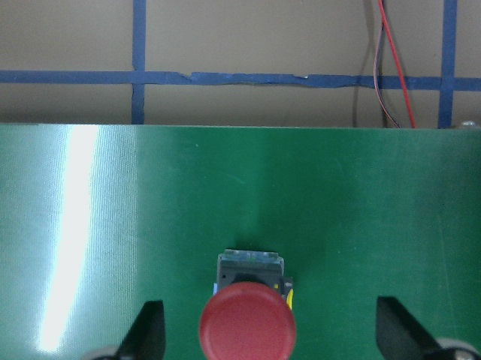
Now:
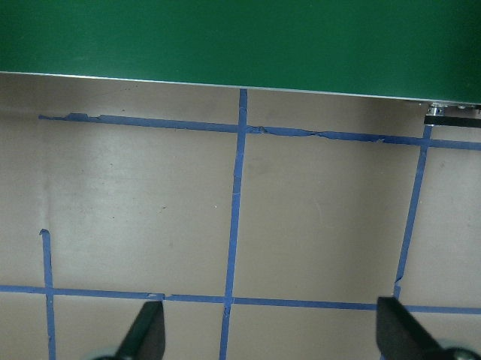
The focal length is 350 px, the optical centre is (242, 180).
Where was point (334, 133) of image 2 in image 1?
out of view
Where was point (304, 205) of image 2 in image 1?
out of view
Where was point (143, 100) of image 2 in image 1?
out of view
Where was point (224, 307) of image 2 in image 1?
out of view
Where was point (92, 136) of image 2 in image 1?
out of view
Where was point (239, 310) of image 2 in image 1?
out of view
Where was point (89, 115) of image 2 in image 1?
out of view
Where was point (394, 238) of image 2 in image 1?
out of view
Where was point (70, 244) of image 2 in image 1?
out of view
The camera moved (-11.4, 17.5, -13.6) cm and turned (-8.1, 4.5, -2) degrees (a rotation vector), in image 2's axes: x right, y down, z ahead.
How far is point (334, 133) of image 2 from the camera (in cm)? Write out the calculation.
Match in image 1: out of view, so can't triangulate
Depth ≈ 44.4 cm
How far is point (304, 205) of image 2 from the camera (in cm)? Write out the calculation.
Match in image 1: out of view, so can't triangulate
Depth ≈ 46.4 cm
